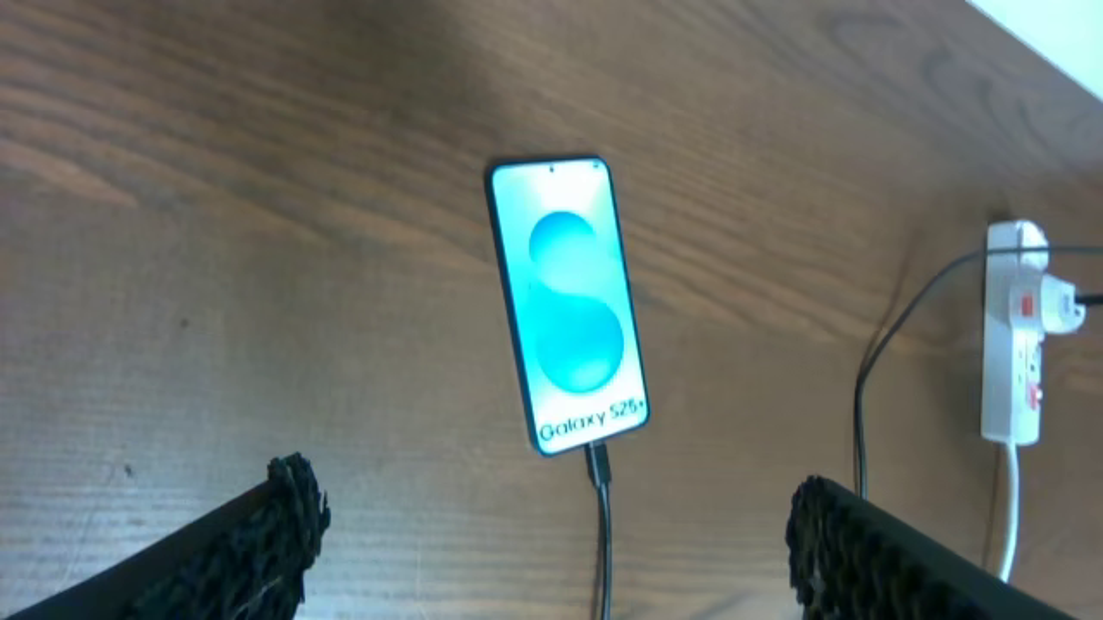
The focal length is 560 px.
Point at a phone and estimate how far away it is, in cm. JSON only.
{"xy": [548, 195], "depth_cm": 30.4}
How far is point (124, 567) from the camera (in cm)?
6.3
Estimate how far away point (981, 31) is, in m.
0.552
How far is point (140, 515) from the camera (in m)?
0.224
